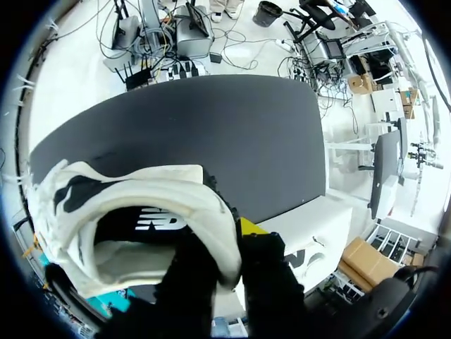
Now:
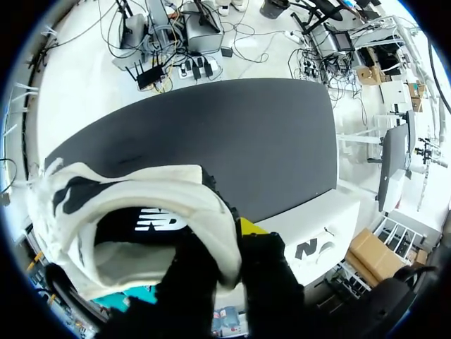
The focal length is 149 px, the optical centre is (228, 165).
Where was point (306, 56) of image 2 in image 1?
[297, 64]
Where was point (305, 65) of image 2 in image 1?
[295, 73]
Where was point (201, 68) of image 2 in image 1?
[188, 73]
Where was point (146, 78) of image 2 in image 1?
[134, 81]
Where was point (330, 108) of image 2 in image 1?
[318, 111]
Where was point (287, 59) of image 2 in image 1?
[277, 67]
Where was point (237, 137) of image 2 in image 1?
[212, 135]
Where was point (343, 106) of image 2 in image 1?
[333, 115]
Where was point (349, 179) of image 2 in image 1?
[339, 188]
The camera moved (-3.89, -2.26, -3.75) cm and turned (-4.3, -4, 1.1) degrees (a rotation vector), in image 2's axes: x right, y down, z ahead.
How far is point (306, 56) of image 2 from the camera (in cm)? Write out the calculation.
In image 1: (297, 64)
Lens distortion: too large to triangulate
Depth by eye ≈ 109.6 cm
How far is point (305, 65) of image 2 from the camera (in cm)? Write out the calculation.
In image 1: (295, 73)
Lens distortion: too large to triangulate
Depth by eye ≈ 108.3 cm
